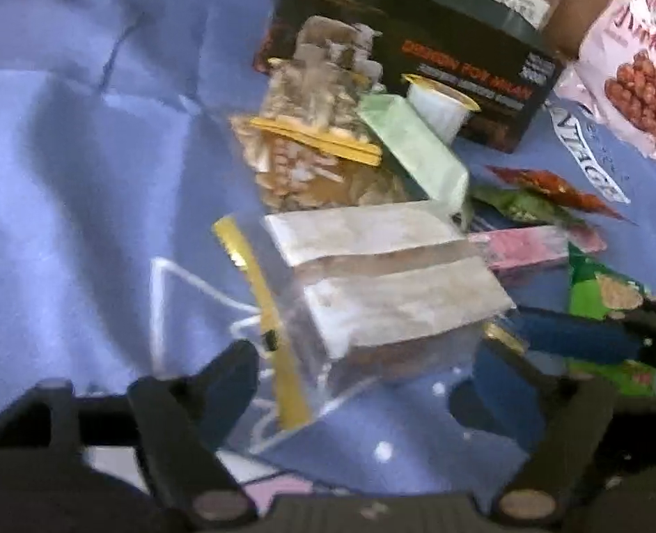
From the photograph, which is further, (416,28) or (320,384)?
(416,28)

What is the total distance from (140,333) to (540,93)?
0.298 m

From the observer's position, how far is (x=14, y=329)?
0.476 feet

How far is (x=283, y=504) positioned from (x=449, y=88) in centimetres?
28.2

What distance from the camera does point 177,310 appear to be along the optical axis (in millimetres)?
177

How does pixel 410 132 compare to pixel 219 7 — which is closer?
pixel 410 132

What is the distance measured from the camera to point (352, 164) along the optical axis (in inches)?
9.98

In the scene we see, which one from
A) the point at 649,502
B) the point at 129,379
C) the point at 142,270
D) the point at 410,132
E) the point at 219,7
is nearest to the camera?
the point at 649,502

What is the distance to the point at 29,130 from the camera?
19.3 centimetres

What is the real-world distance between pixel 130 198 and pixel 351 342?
0.109 m

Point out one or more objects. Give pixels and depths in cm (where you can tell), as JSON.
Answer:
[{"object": "glossy clear plastic zip bag", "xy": [375, 294]}, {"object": "smooth dark cardboard box", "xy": [430, 43], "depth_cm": 29.7}]

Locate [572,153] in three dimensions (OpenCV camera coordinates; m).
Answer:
(0.216, -0.098, 0.416)

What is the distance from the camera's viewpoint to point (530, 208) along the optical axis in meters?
0.274

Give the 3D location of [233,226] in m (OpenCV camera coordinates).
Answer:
(-0.038, -0.016, 0.207)

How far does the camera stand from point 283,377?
0.170 meters

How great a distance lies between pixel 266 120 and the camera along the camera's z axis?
238mm

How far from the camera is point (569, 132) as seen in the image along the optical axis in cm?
43.9

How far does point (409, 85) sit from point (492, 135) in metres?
0.077
